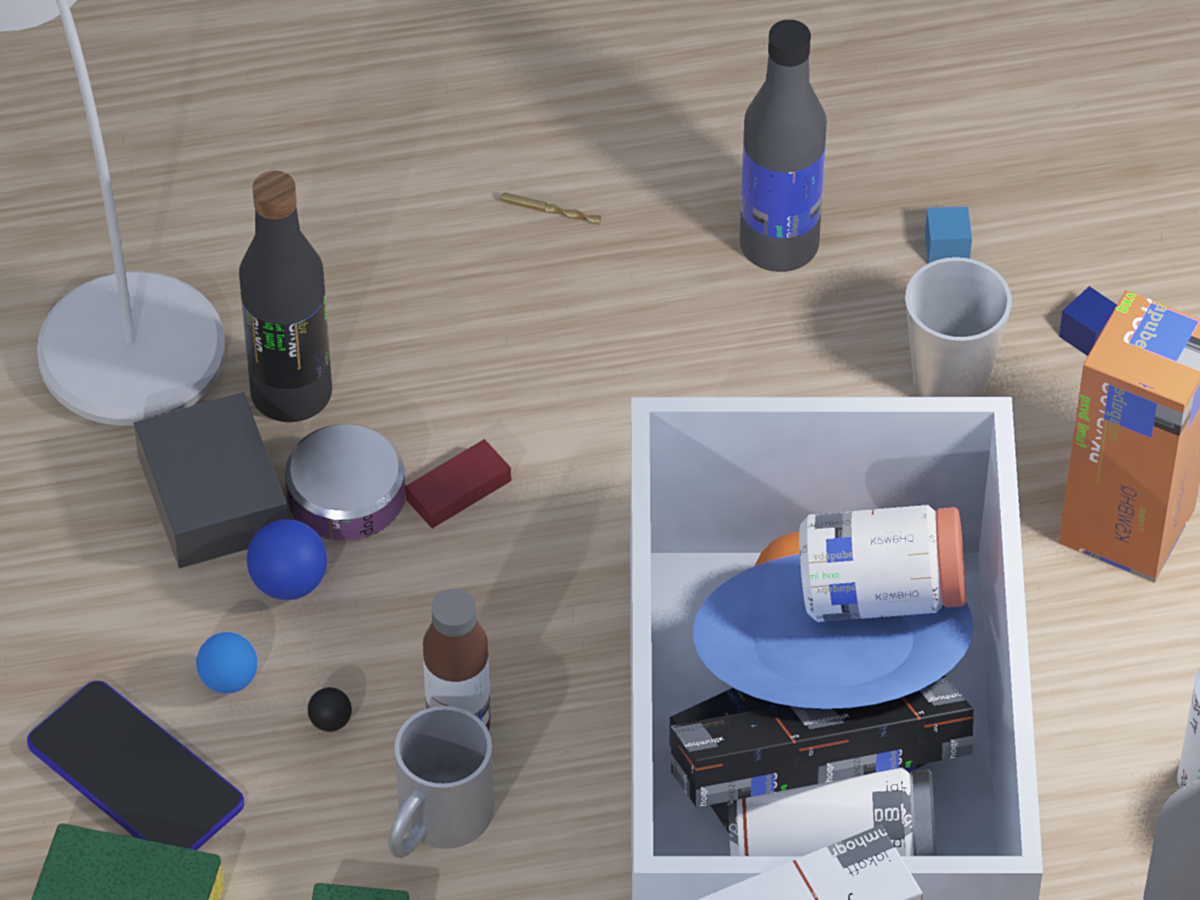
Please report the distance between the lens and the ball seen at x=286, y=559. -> About 3.28 m
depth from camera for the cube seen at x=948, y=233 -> About 3.48 m
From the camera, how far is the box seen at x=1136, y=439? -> About 3.21 m
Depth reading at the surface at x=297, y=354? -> About 3.35 m
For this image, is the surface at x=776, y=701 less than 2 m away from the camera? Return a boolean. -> False
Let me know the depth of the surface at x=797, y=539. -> About 3.26 m
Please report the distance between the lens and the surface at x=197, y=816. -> About 3.20 m
